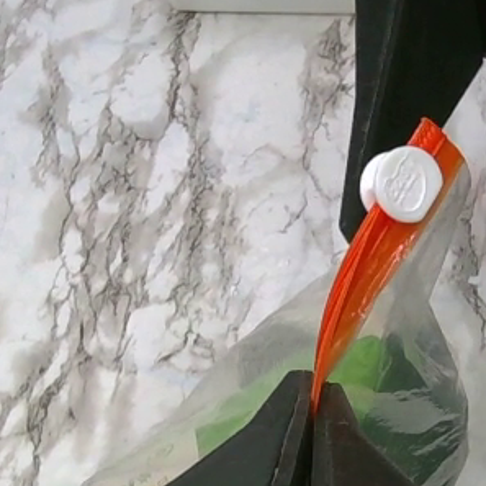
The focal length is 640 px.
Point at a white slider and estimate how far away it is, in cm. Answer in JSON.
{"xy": [401, 179], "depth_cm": 12.9}
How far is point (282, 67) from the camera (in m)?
0.465
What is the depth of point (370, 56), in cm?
16.9
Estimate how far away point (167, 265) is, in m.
0.409
